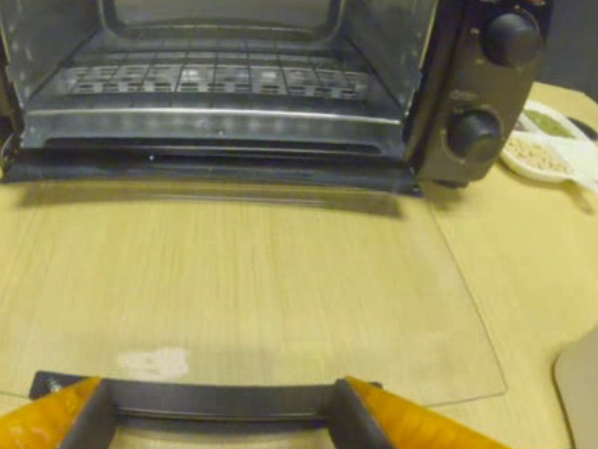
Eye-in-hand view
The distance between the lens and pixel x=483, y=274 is 26.0 cm.
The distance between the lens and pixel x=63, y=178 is 24.6 cm.
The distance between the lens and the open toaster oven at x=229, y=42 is 38.5 cm.
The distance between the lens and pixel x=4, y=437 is 8.4 cm.
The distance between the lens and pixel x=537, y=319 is 23.6 cm.
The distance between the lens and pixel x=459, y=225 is 29.2 cm.
